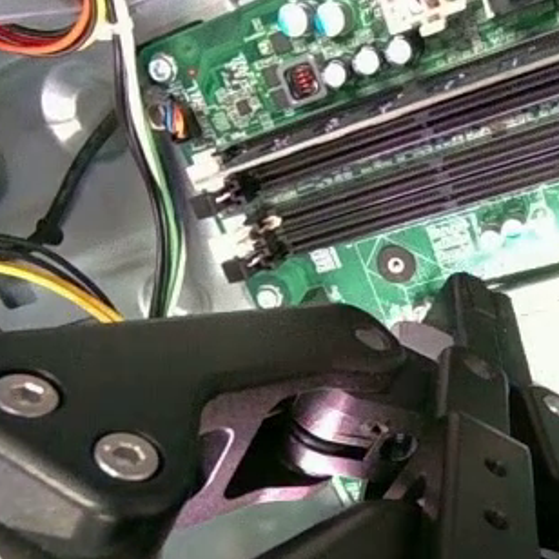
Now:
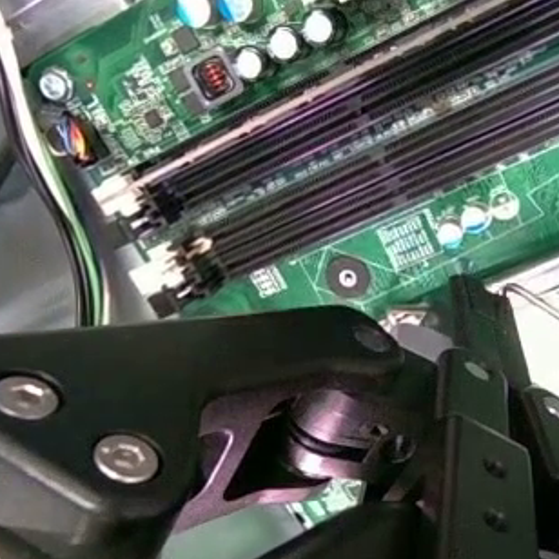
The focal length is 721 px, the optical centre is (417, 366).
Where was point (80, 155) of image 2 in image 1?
[178, 134]
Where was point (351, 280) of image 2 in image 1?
[398, 267]
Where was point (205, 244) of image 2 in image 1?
[276, 221]
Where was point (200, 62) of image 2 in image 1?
[292, 66]
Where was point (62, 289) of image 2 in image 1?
[146, 241]
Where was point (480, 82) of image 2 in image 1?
[534, 111]
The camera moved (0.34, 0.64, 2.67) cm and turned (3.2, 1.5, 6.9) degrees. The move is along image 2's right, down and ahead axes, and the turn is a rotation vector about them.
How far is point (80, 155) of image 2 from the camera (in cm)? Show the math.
In image 1: (178, 134)
Lens distortion: small
Without the rotation = (178, 134) rotated by (-3.2, -1.5, -6.9) degrees = (137, 207)
Shift in x = 137 - 80 = 57 px
Pixels from centre = 137 - 417 = -280 px
Depth = (focal length × move right - pixels from centre × move ahead) / shift = (721 × 0.34 - (-280) × 2.67) / 57 = (245.14 - (-747.6)) / 57 = 992.74 / 57 = 17.4 cm
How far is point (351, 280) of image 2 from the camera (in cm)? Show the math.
In image 1: (398, 267)
Lens distortion: small
Without the rotation = (398, 267) rotated by (-3.2, -1.5, -6.9) degrees = (370, 312)
Shift in y = 312 - 280 = 32 px
Pixels from centre = 312 - 366 = -54 px
Depth = (focal length × move down - pixels from centre × move ahead) / shift = (721 × 0.64 - (-54) × 2.67) / 32 = (461.44 - (-144.18)) / 32 = 605.62 / 32 = 18.9 cm
